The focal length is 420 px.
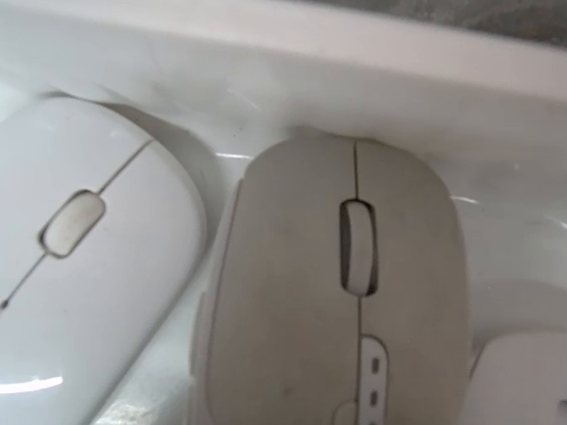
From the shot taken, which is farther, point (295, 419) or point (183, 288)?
point (183, 288)

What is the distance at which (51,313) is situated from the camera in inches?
3.96

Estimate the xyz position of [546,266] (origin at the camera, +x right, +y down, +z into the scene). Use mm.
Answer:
(79, 15, 117)

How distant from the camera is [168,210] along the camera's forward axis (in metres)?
0.107

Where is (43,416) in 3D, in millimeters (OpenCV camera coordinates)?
(-58, 47, 103)

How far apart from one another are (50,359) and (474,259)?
115 millimetres

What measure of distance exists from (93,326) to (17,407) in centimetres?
2.5

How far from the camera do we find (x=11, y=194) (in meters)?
0.102

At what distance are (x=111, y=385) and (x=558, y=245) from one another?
13.0 centimetres

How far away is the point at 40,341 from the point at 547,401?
0.123 m

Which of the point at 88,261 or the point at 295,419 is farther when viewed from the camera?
the point at 88,261

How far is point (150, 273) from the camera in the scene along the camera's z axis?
0.105m

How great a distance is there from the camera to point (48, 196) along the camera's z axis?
0.335ft

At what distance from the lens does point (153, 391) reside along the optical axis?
5.16 inches

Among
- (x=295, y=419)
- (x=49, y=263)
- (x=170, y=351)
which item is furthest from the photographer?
(x=170, y=351)

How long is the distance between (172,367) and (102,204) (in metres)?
0.054

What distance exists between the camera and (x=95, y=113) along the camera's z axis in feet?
0.351

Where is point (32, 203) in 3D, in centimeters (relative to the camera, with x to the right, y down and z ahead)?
(-5.7, -0.1, 10.2)

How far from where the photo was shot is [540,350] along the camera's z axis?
98 mm

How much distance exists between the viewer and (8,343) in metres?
0.099

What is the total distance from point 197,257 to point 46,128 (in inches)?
1.75

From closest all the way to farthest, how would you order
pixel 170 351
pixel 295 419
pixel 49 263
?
pixel 295 419 → pixel 49 263 → pixel 170 351

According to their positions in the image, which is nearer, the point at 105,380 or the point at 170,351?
the point at 105,380
